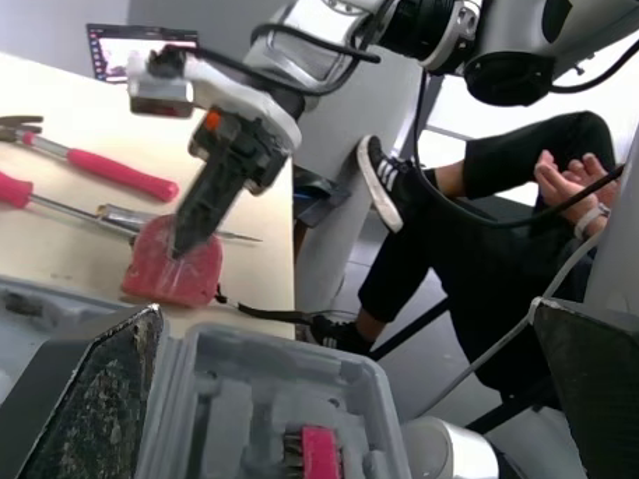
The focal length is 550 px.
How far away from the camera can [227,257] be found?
1.335 ft

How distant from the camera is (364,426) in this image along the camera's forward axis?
0.285 meters

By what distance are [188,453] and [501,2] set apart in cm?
33.2

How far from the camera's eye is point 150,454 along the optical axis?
0.723ft

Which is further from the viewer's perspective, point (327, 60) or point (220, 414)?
point (327, 60)

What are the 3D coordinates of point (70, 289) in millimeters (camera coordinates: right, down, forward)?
(-144, 29, 313)

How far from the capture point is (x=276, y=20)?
360mm

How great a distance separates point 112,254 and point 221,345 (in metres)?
0.117

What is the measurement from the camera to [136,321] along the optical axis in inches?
3.48

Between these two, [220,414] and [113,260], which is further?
[113,260]

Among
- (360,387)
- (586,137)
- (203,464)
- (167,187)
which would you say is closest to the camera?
(203,464)

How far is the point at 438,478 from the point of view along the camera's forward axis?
36.9 centimetres

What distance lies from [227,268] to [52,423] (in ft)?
1.099

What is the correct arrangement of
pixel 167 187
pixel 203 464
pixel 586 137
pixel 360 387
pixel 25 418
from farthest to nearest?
pixel 586 137, pixel 167 187, pixel 360 387, pixel 203 464, pixel 25 418

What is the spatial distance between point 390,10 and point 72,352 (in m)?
0.343

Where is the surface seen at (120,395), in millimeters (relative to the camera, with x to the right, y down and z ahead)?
(-29, 23, 79)

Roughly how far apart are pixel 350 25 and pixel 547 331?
299mm

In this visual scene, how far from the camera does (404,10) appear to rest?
1.214 feet

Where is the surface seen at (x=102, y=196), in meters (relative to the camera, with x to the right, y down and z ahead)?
(-0.169, -0.033, 0.425)

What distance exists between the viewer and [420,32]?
380 mm

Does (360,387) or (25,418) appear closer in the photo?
(25,418)

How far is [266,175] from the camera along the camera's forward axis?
1.118 ft

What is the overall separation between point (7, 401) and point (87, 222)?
348 millimetres
